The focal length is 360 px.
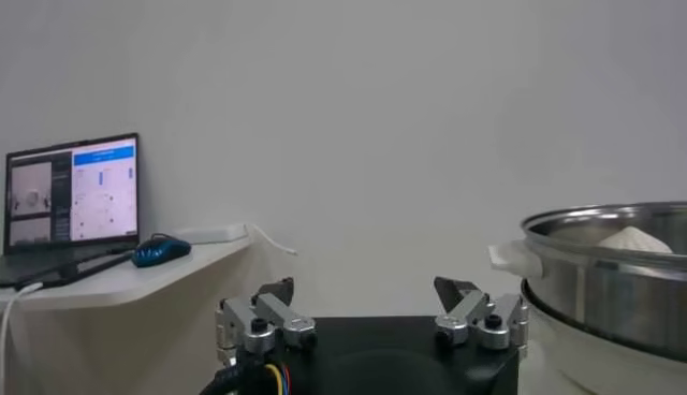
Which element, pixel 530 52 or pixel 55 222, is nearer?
pixel 530 52

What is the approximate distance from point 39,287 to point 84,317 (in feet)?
1.648

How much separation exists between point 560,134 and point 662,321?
463mm

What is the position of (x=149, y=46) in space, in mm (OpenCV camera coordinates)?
(-421, -339, 762)

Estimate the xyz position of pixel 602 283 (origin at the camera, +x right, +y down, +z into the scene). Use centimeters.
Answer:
(20.1, 6.2, 27.1)

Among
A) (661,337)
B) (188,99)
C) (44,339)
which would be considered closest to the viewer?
(661,337)

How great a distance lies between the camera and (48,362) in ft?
2.998

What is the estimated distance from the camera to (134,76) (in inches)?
30.52

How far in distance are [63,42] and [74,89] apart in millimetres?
108

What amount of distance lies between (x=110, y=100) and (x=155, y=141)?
0.146 meters

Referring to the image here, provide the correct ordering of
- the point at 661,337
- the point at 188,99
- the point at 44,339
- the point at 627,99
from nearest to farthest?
the point at 661,337
the point at 627,99
the point at 188,99
the point at 44,339

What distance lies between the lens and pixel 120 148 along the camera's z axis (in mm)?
783

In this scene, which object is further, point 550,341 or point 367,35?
point 367,35

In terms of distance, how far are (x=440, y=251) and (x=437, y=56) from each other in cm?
36.6

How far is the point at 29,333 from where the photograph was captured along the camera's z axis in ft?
3.002

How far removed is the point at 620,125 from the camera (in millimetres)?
604

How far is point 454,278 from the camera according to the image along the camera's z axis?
687 mm

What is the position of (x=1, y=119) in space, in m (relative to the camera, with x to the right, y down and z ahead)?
(-0.835, -0.204, 0.859)

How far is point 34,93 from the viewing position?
83.3cm

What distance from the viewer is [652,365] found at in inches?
9.84

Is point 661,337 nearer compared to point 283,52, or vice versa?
point 661,337

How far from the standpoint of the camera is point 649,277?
246 millimetres

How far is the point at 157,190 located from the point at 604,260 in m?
0.812
